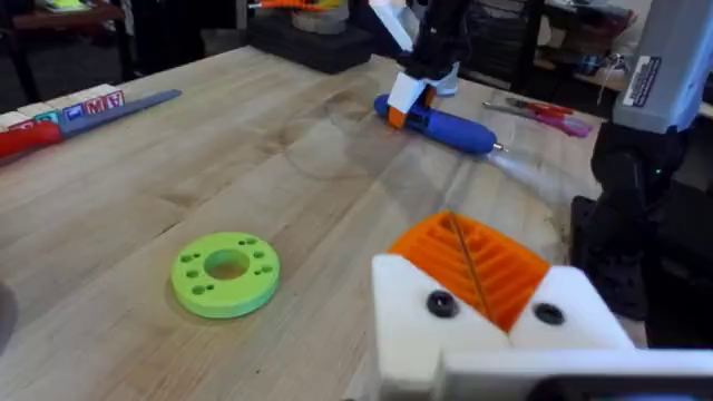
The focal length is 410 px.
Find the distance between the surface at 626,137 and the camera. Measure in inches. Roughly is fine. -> around 16 in
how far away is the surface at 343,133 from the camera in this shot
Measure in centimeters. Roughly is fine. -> around 63 cm
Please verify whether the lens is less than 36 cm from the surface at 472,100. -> no
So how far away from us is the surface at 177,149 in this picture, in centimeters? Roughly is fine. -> around 52 cm
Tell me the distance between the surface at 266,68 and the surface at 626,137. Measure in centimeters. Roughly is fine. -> around 64 cm
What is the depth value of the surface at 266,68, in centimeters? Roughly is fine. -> around 81 cm
